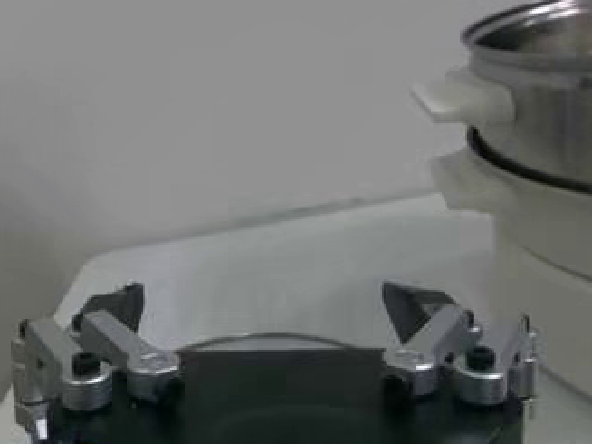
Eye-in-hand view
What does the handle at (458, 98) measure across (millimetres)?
56 millimetres wide.
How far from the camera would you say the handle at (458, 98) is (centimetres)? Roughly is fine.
About 35 centimetres.
